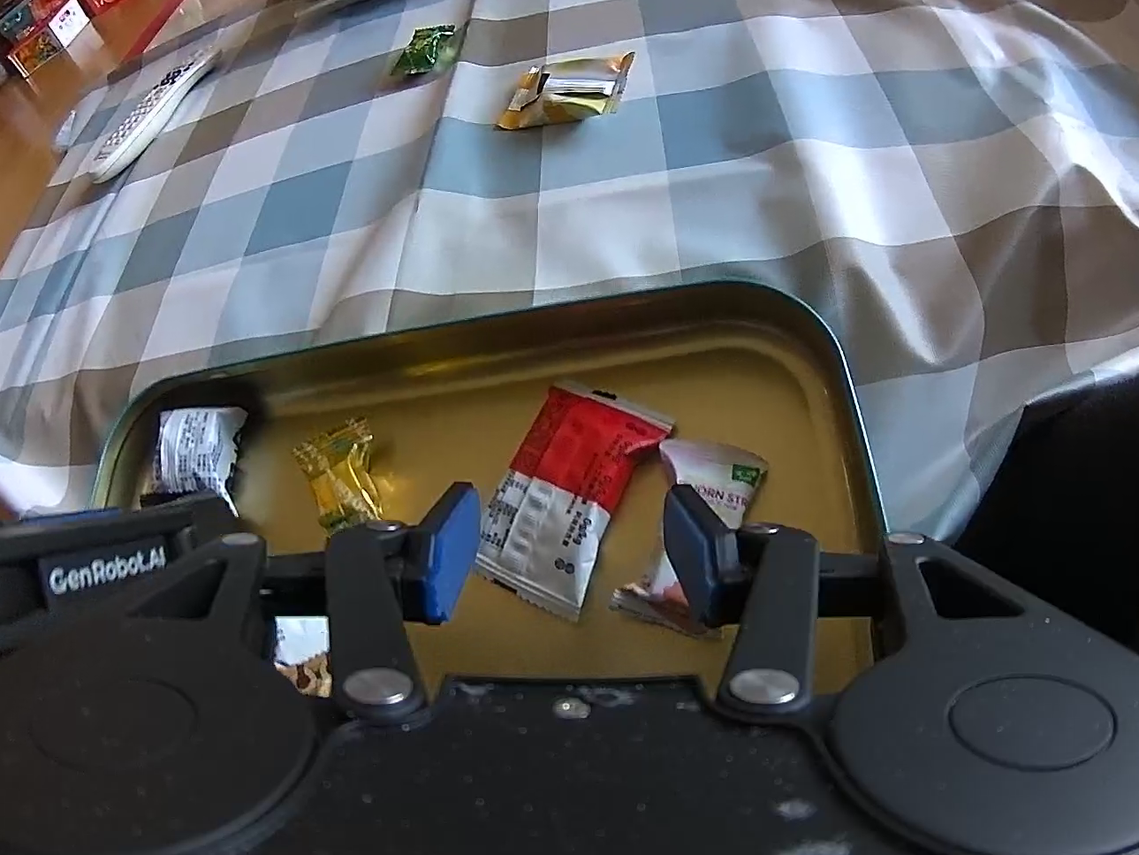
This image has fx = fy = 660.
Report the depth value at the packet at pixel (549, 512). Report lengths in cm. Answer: 21 cm
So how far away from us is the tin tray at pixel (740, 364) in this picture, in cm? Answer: 23 cm
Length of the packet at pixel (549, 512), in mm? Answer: 75 mm
